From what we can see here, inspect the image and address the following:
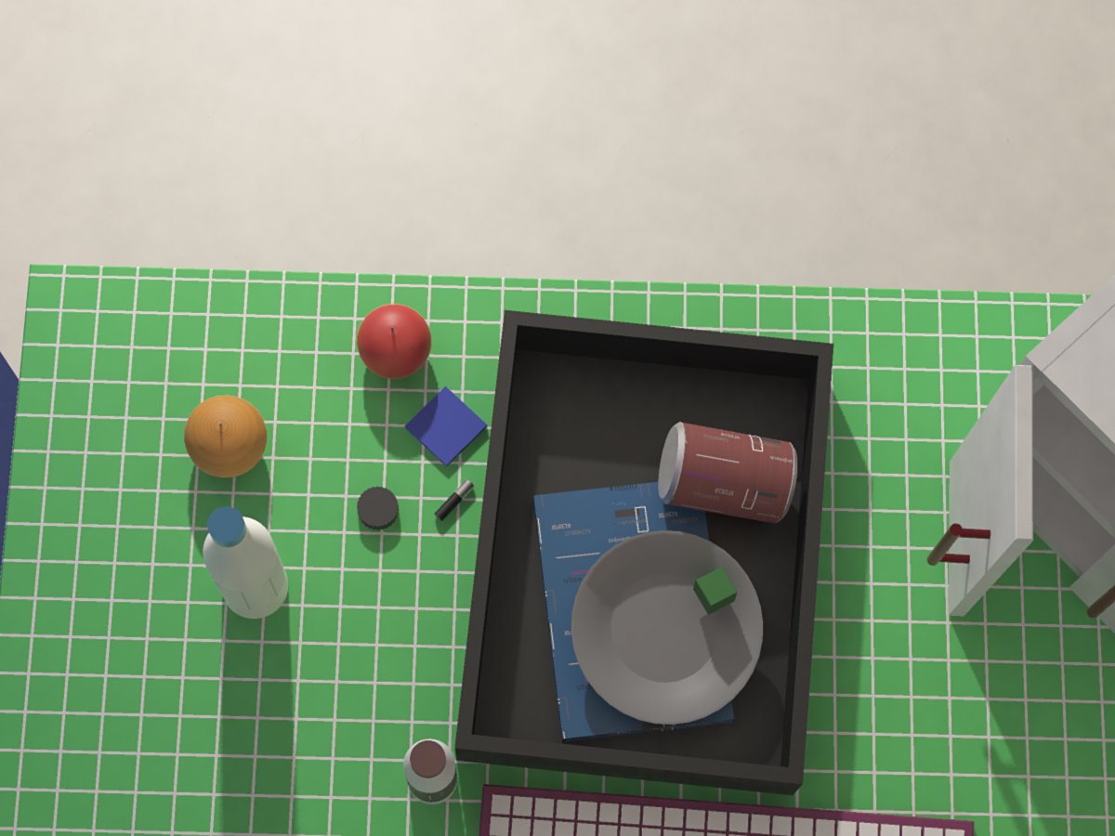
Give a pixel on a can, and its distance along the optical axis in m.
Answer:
(728, 473), 2.063 m

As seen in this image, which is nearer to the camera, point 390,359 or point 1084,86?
point 390,359

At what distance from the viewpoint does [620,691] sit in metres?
2.06

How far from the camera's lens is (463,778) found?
2.08 metres

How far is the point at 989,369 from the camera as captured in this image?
2195mm

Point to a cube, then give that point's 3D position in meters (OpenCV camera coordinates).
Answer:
(714,590), at (0.138, 0.151, 2.050)

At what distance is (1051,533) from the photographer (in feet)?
7.00

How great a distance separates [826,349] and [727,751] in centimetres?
37.2

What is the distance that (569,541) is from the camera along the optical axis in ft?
6.94

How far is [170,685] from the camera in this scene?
82.45 inches

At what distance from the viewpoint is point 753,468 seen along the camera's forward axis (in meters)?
2.07

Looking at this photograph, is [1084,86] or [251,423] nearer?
[251,423]

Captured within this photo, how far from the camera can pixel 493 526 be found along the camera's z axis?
2.06 meters

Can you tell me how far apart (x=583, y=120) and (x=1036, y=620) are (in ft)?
3.75

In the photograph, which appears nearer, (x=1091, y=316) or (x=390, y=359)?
(x=1091, y=316)

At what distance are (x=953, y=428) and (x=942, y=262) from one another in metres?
0.85

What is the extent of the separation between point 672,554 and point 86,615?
0.53 m

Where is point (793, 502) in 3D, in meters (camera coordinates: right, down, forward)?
(0.217, 0.078, 2.151)

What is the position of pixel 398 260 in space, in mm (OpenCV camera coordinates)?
(-202, -200, 2975)
